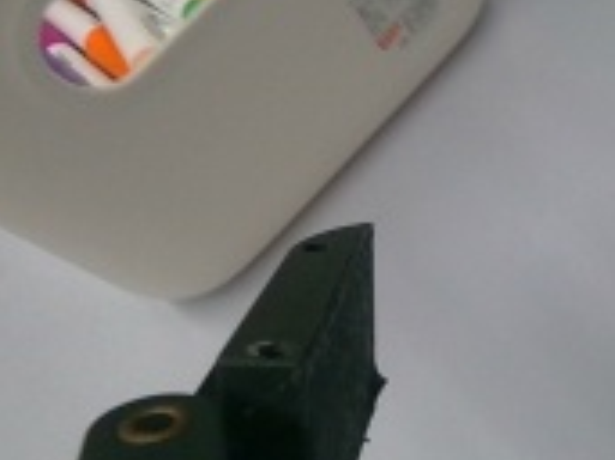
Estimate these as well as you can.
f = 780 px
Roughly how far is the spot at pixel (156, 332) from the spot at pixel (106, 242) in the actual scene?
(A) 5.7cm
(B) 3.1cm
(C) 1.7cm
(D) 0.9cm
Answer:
A
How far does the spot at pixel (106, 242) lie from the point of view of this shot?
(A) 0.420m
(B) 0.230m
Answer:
B
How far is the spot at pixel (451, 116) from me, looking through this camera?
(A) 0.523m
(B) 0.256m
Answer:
B
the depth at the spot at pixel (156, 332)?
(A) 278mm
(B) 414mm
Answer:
A
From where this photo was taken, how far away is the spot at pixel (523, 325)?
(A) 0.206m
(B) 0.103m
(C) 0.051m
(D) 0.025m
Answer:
A
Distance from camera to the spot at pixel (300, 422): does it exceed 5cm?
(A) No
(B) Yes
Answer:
B
